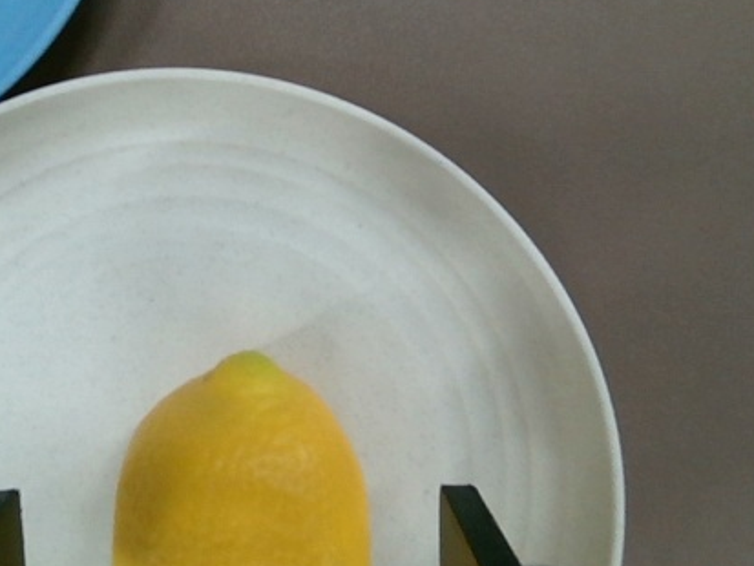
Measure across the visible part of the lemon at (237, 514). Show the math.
Physical span ≈ 6.4 cm
Edges: (115, 514), (369, 514)
Apparent span = 369 - 115 = 254 px
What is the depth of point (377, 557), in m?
0.20
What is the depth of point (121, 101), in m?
0.17
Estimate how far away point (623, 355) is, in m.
0.21
